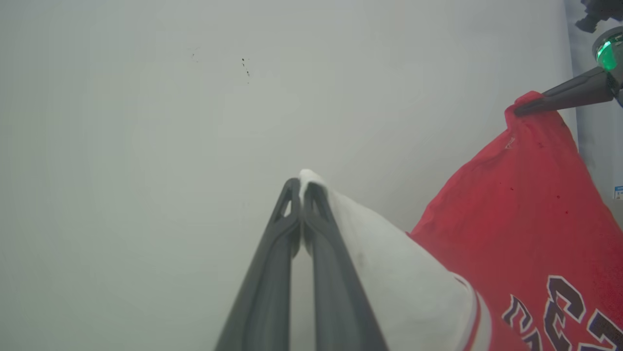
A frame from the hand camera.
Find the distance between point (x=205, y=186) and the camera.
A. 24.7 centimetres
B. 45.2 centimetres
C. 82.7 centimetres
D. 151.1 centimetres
B
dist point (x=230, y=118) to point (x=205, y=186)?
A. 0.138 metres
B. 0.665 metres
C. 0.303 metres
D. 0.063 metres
A
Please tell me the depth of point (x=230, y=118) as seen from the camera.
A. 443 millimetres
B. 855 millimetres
A
